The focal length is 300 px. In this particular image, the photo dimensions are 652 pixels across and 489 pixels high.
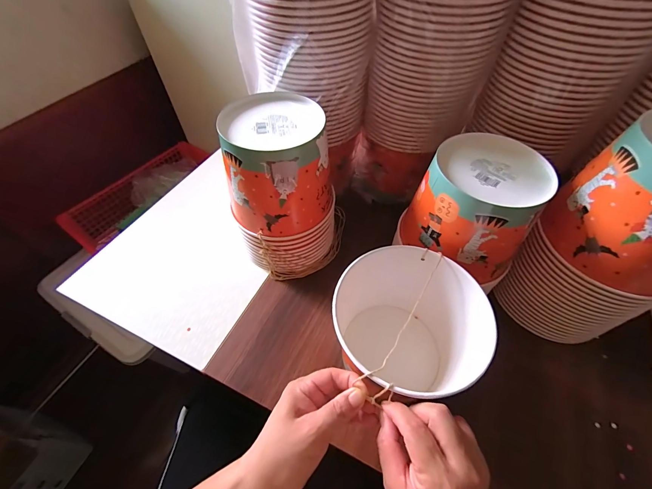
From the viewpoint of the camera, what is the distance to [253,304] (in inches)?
18.00

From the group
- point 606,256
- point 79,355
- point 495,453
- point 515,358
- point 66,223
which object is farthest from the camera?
point 79,355

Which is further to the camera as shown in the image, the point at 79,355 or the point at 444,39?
the point at 79,355

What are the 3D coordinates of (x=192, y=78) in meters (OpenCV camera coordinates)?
(-0.489, -0.608, 1.096)

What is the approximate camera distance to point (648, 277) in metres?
0.307

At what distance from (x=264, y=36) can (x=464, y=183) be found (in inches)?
12.52

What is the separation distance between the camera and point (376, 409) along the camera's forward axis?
0.910 feet

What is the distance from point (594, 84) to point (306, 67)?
337mm

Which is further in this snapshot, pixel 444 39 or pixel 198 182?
pixel 198 182

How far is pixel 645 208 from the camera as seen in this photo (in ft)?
0.902

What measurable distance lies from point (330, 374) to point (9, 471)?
939 millimetres

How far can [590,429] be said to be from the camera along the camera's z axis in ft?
1.189

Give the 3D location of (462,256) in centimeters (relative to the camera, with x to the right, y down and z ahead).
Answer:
(16.5, 1.4, 36.2)

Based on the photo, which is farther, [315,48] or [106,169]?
[106,169]

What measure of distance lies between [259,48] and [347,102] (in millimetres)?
142

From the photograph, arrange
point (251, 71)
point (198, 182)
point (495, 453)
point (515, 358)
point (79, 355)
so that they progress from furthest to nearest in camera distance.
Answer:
point (79, 355) → point (198, 182) → point (251, 71) → point (515, 358) → point (495, 453)

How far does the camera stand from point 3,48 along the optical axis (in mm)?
791

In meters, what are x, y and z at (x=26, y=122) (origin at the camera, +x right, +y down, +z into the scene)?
(-0.761, -0.310, 0.759)

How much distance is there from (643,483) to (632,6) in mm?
506

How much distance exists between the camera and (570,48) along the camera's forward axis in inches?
13.28

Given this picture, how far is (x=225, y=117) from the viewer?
39.0 centimetres

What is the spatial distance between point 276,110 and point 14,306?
121.3 cm

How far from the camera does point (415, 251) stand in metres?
0.360
